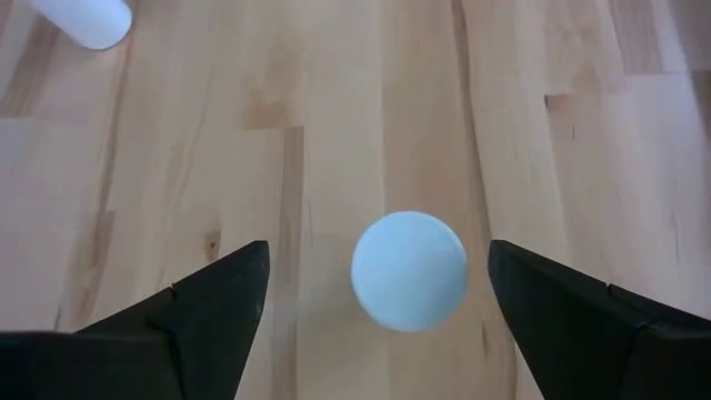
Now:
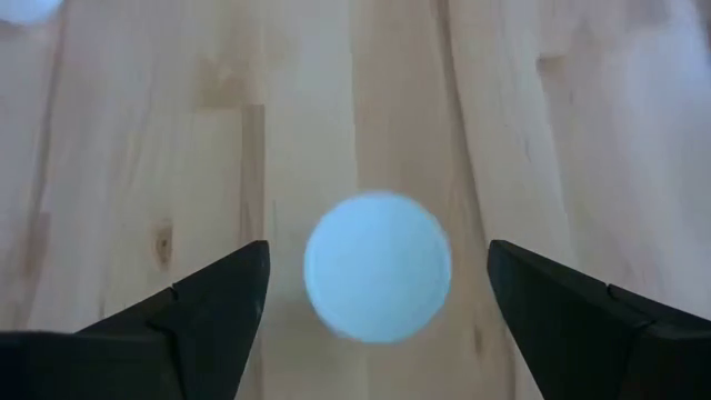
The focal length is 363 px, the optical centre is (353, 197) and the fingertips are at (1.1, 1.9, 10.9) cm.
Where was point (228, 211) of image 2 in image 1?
[269, 217]
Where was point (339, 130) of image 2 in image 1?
[368, 149]
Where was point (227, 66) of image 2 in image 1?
[272, 91]
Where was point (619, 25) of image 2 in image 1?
[619, 70]
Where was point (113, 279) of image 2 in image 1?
[167, 274]
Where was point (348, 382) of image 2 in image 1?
[372, 376]
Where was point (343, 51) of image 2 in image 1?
[374, 82]
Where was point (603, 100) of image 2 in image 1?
[603, 135]
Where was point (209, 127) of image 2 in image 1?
[254, 144]
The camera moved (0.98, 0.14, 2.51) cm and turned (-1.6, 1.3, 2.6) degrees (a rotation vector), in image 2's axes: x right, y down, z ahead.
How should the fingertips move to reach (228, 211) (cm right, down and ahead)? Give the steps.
Same point in image 1: (269, 217)
Lens distortion: small
Without the rotation = (269, 217) rotated by (1.6, -1.3, -2.6) degrees = (261, 211)
Parallax in x = 261 - 228 = 33 px
Pixels from centre = 261 - 353 = -92 px
Depth = (focal length * move right - pixels from centre * move ahead) / parallax = (363 * 0.98 - (-92) * 2.51) / 33 = (355.74 - (-230.92)) / 33 = 586.66 / 33 = 17.8 cm
Right of the camera = (x - centre x) * depth / focal length = (228 - 353) * 17.8 / 363 = -6.1 cm
Down from the camera = (y - centre y) * depth / focal length = (211 - 197) * 17.8 / 363 = 0.7 cm
Offset = (right, down, depth) - fingertips = (-6.1, 0.7, 17.8) - (1.1, 1.9, 10.9) = (-7.2, -1.2, 6.9) cm
Would closing now pinch that exact spot? no
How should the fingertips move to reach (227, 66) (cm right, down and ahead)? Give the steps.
Same point in image 1: (272, 91)
Lens distortion: small
Without the rotation = (272, 91) rotated by (1.6, -1.3, -2.6) degrees = (258, 83)
Parallax in x = 258 - 227 = 31 px
Pixels from centre = 258 - 353 = -95 px
Depth = (focal length * move right - pixels from centre * move ahead) / parallax = (363 * 0.98 - (-95) * 2.51) / 31 = (355.74 - (-238.45)) / 31 = 594.19 / 31 = 19.2 cm
Right of the camera = (x - centre x) * depth / focal length = (227 - 353) * 19.2 / 363 = -6.7 cm
Down from the camera = (y - centre y) * depth / focal length = (66 - 197) * 19.2 / 363 = -6.9 cm
Offset = (right, down, depth) - fingertips = (-6.7, -6.9, 19.2) - (1.1, 1.9, 10.9) = (-7.8, -8.8, 8.3) cm
Would closing now pinch that exact spot? no
